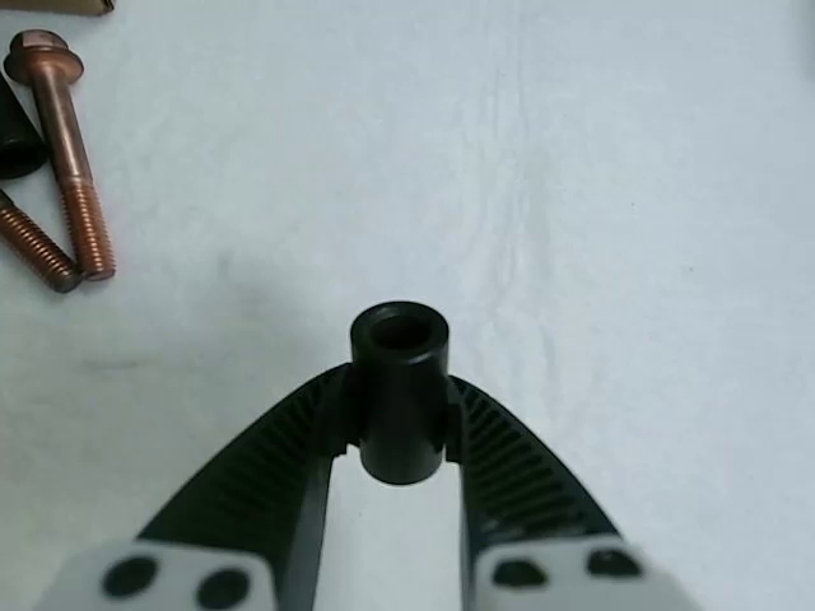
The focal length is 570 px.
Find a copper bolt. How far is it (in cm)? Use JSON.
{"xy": [41, 63], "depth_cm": 16.7}
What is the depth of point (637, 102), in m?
0.203
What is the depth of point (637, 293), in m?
0.188
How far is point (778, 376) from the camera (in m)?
0.188
